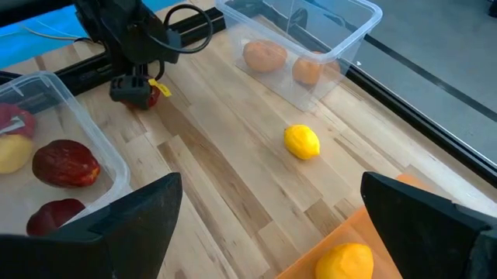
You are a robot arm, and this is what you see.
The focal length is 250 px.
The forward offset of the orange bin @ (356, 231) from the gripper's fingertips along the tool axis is 20.7 centimetres.
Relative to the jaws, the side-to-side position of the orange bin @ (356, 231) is 14.2 centimetres to the right.
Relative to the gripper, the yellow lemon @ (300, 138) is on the right.
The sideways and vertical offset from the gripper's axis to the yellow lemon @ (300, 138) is 6.7 centimetres to the right and 8.8 centimetres down.
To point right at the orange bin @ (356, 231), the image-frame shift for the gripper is down.
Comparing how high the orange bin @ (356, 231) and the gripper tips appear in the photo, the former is lower.
